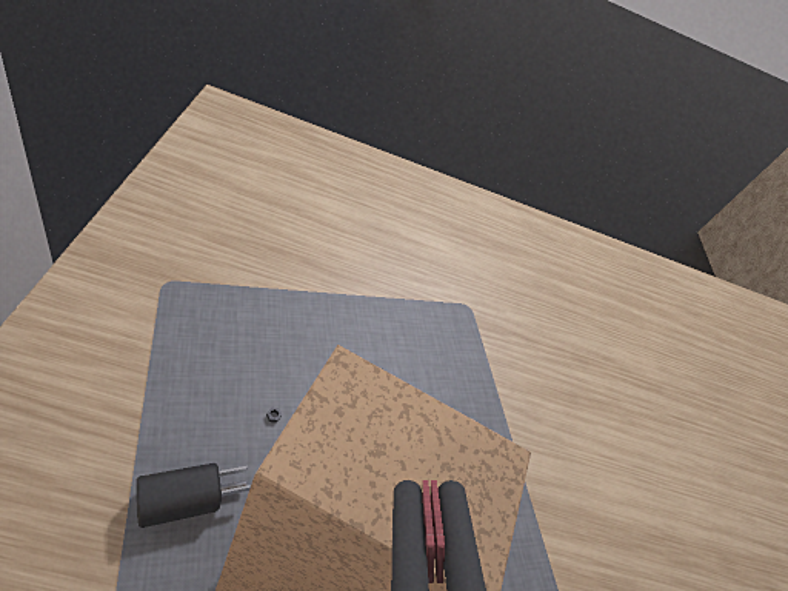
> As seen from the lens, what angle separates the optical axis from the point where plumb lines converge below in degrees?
43
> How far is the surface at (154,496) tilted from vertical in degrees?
88
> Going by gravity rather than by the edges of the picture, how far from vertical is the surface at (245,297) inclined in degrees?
90
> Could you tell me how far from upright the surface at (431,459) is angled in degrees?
90
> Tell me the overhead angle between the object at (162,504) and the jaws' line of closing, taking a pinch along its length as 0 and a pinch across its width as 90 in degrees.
19
